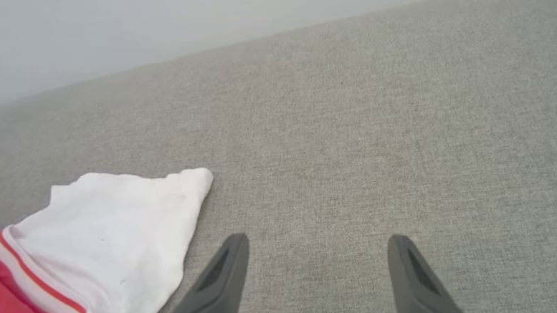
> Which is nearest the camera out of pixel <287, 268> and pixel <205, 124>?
Pixel <287, 268>.
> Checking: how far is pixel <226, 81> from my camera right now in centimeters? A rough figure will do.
32 centimeters.
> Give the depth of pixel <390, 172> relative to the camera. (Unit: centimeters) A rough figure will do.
20 centimeters.
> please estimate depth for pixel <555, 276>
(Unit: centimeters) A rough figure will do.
14 centimeters.
